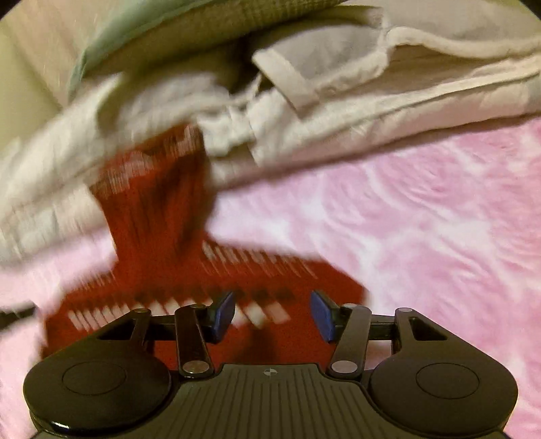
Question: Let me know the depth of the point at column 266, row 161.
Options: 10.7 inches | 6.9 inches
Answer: 10.7 inches

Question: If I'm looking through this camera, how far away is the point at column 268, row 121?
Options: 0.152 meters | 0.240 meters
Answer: 0.240 meters

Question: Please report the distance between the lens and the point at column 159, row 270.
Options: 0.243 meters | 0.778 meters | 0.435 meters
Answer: 0.243 meters

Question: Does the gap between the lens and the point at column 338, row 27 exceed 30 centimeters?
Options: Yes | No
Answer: No

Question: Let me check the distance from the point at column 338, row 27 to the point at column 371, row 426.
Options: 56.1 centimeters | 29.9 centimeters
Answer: 29.9 centimeters

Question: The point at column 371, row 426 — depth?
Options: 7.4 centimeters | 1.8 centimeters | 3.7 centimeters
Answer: 3.7 centimeters

